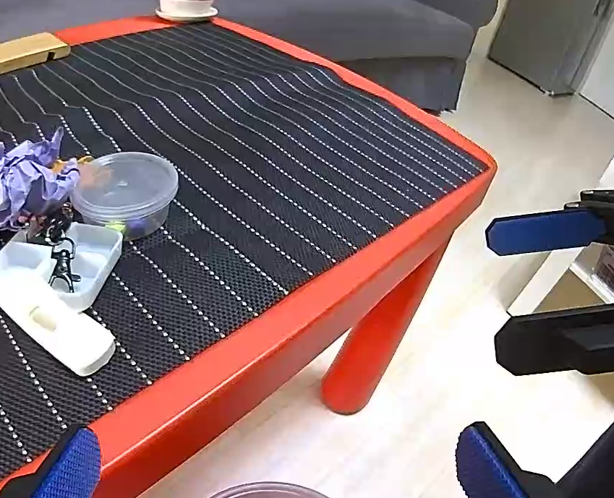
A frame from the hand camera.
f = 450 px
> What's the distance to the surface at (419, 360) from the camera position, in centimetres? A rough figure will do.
Estimated at 81cm.
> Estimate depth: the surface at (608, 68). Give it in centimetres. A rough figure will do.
That's 322cm.
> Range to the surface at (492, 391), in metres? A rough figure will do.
That's 0.80m.
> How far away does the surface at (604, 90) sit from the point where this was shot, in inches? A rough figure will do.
Depth: 131in.
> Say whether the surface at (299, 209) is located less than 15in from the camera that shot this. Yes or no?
Yes.
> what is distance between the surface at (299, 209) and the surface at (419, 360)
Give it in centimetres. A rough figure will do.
Just about 63cm.
